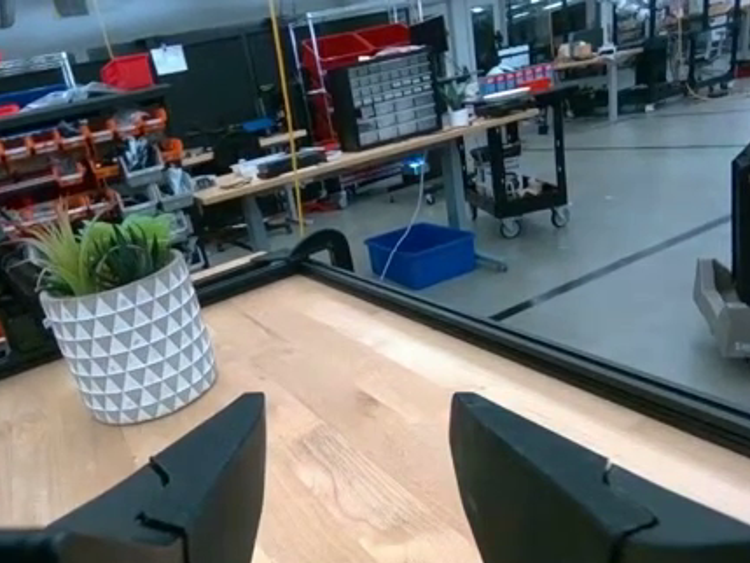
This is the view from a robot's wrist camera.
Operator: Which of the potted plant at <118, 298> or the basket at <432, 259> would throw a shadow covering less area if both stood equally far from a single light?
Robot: the potted plant
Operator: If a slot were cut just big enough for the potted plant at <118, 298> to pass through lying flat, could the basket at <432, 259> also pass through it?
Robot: no
